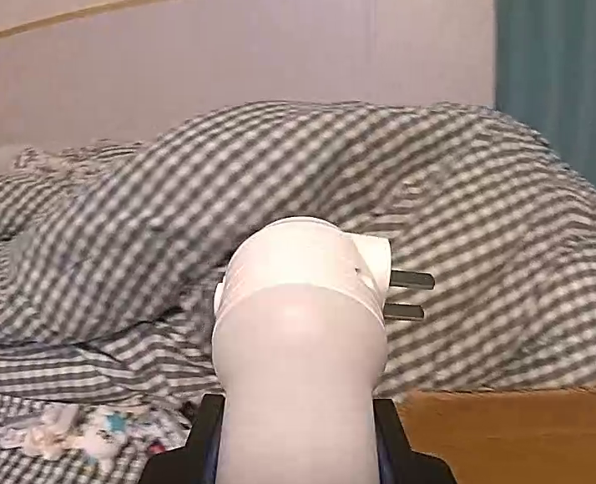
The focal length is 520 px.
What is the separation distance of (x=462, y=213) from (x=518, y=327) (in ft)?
0.46

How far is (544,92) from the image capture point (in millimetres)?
1296

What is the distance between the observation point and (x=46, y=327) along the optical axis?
587 mm

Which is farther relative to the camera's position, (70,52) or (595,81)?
(70,52)

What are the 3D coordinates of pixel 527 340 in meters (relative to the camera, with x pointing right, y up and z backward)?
(0.252, -0.104, -0.517)

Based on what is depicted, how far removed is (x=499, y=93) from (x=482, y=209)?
93.2 centimetres

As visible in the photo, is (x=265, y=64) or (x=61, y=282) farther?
(x=265, y=64)

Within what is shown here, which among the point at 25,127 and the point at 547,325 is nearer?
the point at 547,325

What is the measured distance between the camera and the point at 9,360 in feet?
2.06

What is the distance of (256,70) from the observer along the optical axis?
1.33m

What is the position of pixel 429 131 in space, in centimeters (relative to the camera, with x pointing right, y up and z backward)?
(16.0, 13.6, -60.6)

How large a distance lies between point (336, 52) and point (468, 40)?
350 mm

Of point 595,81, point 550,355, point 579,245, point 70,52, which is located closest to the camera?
point 550,355

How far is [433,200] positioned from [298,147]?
163mm

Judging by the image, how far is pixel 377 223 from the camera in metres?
0.56

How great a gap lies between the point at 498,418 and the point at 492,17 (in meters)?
1.16

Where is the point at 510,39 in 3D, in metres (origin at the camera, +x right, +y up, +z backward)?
(0.578, 0.563, -1.253)

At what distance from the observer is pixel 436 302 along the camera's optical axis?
20.08 inches

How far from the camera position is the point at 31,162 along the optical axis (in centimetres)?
105.7

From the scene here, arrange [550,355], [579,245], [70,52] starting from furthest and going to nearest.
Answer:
1. [70,52]
2. [579,245]
3. [550,355]

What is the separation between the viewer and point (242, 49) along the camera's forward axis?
1317 mm

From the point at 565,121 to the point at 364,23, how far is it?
63.7cm

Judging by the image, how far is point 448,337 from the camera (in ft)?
1.70
